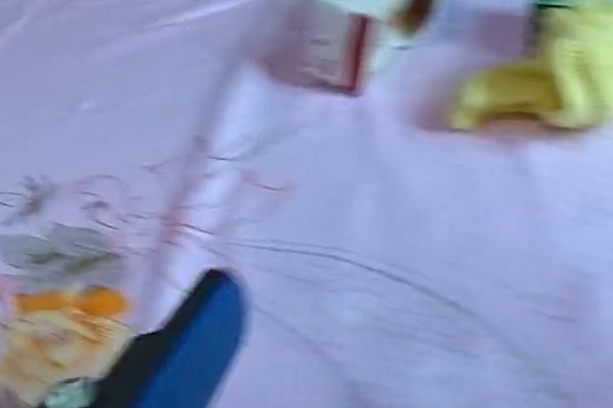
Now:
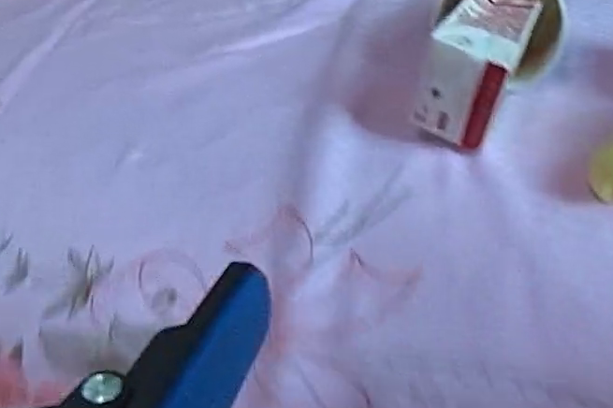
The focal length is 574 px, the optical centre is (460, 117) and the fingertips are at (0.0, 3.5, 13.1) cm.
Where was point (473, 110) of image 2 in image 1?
[350, 56]
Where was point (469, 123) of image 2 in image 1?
[349, 68]
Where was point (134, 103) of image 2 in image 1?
[87, 66]
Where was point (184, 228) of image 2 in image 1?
[117, 158]
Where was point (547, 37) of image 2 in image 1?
out of view
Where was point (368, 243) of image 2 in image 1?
[259, 164]
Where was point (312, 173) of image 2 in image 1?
[222, 112]
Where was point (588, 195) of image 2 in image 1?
[447, 126]
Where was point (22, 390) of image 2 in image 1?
out of view
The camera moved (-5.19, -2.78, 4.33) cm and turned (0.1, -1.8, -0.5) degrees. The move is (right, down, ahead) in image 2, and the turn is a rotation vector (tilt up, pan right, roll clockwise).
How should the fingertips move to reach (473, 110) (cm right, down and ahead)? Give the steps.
Match in image 1: (350, 56)
Lens distortion: small
With the camera's turn undone = (350, 56) rotated by (-0.1, 1.8, 0.5) degrees = (369, 56)
Disparity in x = 369 - 473 = -104 px
Pixels from centre = 369 - 460 = -91 px
Depth = (focal length * move right - pixels from centre * move ahead) / disparity = (574 * (-5.19) - (-91) * 4.33) / (-104) = (-2979.06 - (-394.03)) / (-104) = -2585.03 / (-104) = 24.9 cm
Right of the camera = (x - centre x) * depth / focal length = (473 - 460) * 24.9 / 574 = 0.6 cm
Down from the camera = (y - centre y) * depth / focal length = (110 - 117) * 24.9 / 574 = -0.3 cm
Offset = (right, down, depth) - fingertips = (0.6, -0.3, 24.9) - (0.0, 3.5, 13.1) = (0.6, -3.8, 11.8) cm
Is that point where the fingertips would close? no
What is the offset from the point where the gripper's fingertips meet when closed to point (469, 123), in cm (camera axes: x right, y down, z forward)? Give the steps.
Match in image 1: (349, 68)
Lens distortion: small
With the camera's turn undone = (349, 68) rotated by (-0.1, 1.8, 0.5) degrees = (368, 68)
Disparity in x = 368 - 469 = -101 px
Pixels from centre = 368 - 460 = -92 px
Depth = (focal length * move right - pixels from centre * move ahead) / disparity = (574 * (-5.19) - (-92) * 4.33) / (-101) = (-2979.06 - (-398.36)) / (-101) = -2580.7 / (-101) = 25.6 cm
Right of the camera = (x - centre x) * depth / focal length = (469 - 460) * 25.6 / 574 = 0.4 cm
Down from the camera = (y - centre y) * depth / focal length = (123 - 117) * 25.6 / 574 = 0.3 cm
Offset = (right, down, depth) - fingertips = (0.4, 0.3, 25.6) - (0.0, 3.5, 13.1) = (0.4, -3.2, 12.5) cm
Is that point where the fingertips would close? no
